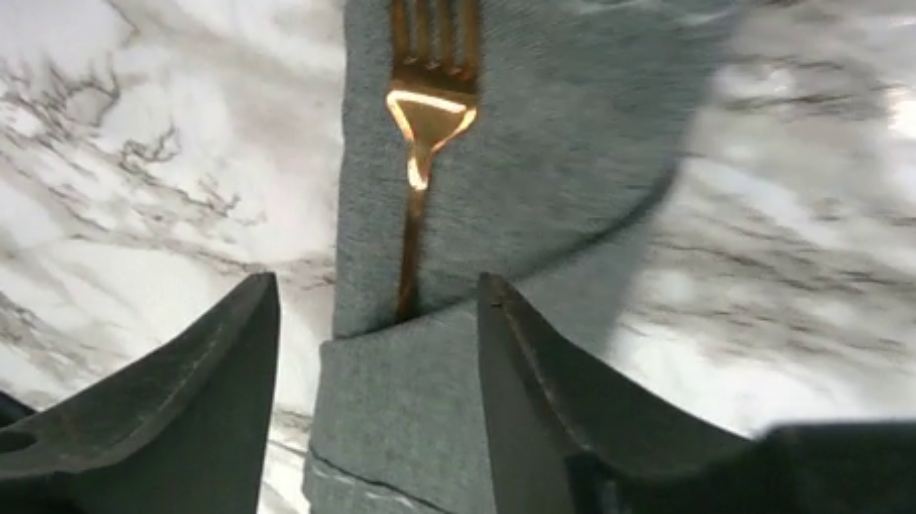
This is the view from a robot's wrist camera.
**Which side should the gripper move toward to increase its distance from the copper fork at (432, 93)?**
Left.

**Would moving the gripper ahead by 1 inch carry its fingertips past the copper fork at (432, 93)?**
No.

